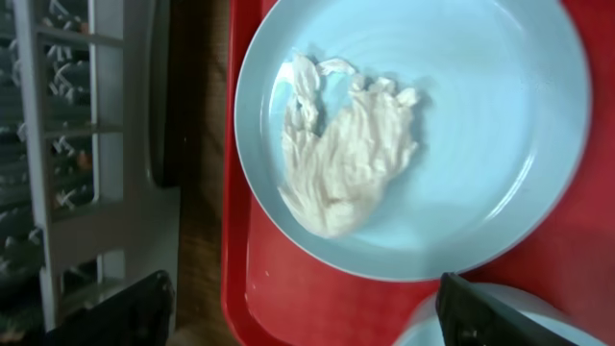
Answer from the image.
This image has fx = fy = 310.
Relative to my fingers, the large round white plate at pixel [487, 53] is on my right.
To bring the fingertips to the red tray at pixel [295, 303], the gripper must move 0 inches left, 5 inches down and 4 inches forward.
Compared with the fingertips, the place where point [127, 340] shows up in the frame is lower.
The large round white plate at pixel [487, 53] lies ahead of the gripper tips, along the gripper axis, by 4 inches.
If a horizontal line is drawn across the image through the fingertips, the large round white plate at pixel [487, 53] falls above it.
